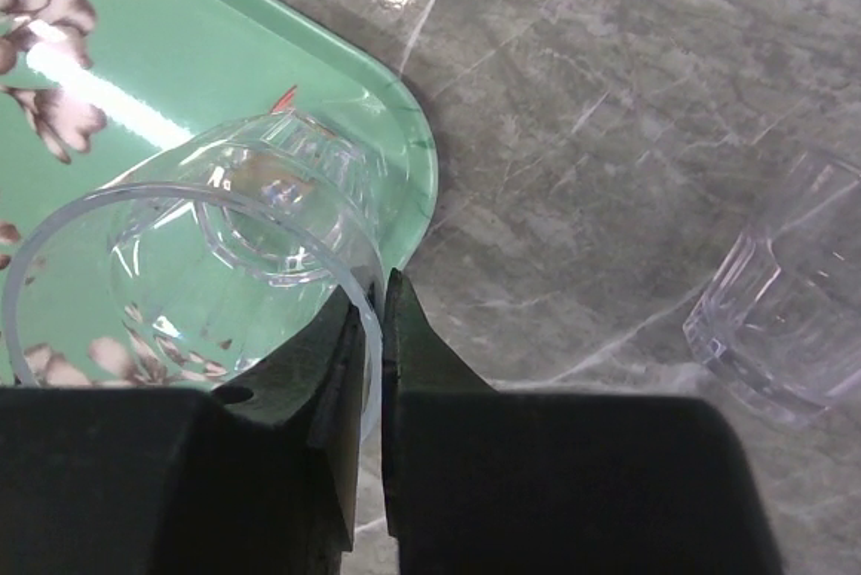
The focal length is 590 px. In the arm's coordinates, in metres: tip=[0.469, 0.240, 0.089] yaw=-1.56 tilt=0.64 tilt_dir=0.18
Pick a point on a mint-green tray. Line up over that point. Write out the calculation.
Mint-green tray: pixel (183, 48)
Going straight down, the gripper lands at: (404, 228)
Error right in the picture: about -0.079 m
Error up in the picture: about 0.062 m
Picture right, in the arm's axes = (cos(yaw), sin(yaw)) = (cos(-1.56), sin(-1.56)) = (0.011, -1.000)
Picture up, in the arm's axes = (-sin(yaw), cos(yaw)) = (1.000, 0.011)
Move = error right * picture right + error up * picture up = -0.079 * (0.011, -1.000) + 0.062 * (1.000, 0.011) = (0.061, 0.080) m
Target = tip + move = (0.469, 0.240) + (0.061, 0.080) = (0.530, 0.320) m
Length of the move = sqrt(0.061^2 + 0.080^2) = 0.101 m
Lined up before the move (within 0.02 m)? 0.101 >= 0.02, so no
